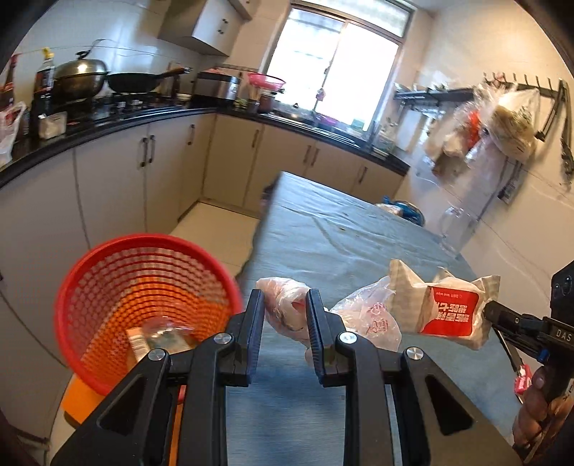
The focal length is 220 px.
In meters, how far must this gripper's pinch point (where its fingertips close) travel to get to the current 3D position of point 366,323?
0.05

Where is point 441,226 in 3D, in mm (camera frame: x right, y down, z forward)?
(522, -41, 601)

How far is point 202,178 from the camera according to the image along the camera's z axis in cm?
153.5

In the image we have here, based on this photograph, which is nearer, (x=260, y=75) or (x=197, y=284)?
(x=197, y=284)

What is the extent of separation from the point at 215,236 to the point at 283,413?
4.519 ft

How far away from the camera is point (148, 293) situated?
26.8cm

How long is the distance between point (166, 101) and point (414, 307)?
1513 mm

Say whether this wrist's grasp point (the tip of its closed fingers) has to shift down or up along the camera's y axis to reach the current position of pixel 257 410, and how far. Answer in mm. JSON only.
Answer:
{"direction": "down", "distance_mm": 100}

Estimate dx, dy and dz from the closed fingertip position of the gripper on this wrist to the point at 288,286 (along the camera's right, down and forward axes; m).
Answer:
(0.002, -0.008, -0.006)

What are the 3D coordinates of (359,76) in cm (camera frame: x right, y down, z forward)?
(67.8, -149.0, 154.0)

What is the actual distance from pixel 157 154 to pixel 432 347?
1.14 m

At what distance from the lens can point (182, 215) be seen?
55.59 inches

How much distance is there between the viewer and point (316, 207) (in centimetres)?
48.8

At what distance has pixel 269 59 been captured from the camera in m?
1.51

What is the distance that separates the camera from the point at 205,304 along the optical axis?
26.4 cm

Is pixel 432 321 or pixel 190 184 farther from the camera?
pixel 190 184

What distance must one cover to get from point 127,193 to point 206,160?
2.864 feet

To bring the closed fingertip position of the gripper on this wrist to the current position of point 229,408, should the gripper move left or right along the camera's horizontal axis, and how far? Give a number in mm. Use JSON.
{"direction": "left", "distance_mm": 43}

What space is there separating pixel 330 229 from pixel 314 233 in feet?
0.15

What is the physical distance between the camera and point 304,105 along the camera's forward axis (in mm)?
1727

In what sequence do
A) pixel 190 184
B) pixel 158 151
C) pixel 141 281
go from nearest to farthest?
pixel 141 281, pixel 158 151, pixel 190 184

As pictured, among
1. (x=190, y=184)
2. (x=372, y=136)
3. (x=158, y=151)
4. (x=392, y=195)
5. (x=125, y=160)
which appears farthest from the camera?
(x=372, y=136)

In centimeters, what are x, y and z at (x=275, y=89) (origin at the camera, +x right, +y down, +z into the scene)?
(-8.0, -121.9, 149.4)

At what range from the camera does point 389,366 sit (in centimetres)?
6.4

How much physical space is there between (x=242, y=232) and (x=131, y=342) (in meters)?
1.33

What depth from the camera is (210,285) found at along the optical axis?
0.820 feet

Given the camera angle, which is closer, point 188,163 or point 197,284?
point 197,284
